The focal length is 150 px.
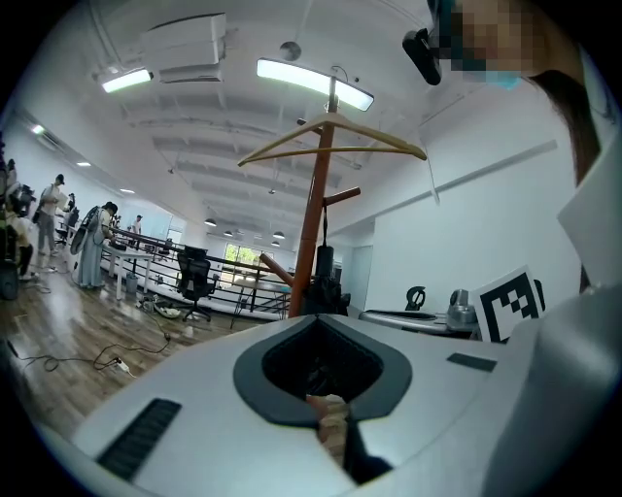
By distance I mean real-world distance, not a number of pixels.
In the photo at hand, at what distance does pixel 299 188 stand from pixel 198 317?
12.977 feet

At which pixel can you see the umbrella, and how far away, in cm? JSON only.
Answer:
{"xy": [323, 284], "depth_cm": 23.8}

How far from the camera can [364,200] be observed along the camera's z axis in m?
2.540

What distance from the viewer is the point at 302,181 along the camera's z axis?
3.806m

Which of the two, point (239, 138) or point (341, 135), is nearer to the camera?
point (341, 135)

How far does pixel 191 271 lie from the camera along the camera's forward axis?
1.706 metres

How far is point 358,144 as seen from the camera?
2.325 metres

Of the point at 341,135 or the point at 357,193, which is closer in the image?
the point at 357,193

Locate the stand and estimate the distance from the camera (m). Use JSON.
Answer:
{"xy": [311, 243], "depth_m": 0.281}

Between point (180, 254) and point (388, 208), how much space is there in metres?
2.992

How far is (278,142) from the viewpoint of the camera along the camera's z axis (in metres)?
0.332

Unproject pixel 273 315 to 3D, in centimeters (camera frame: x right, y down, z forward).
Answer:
(-83.4, 149.7, 288.1)

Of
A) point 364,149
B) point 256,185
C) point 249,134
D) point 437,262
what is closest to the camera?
point 364,149

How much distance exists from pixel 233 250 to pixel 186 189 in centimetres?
264.4

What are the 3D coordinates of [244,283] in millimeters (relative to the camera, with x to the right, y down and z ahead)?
(-1173, 658, 2337)

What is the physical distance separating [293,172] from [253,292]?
2.964 metres

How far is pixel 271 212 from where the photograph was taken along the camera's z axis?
200.71 inches

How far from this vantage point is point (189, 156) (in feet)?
9.234

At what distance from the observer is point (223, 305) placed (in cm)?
255.1
